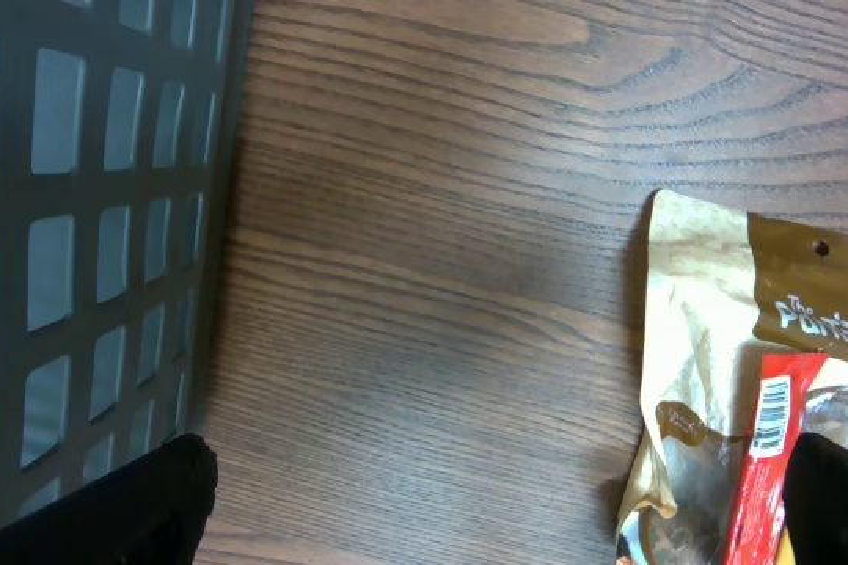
Right now, the grey basket near 115,71 is 15 centimetres from the gripper tips.
Right now, the brown pouch near 767,284 is 17 centimetres from the gripper tips.
Right now, the barcode label near 774,391 is 15 centimetres from the gripper tips.
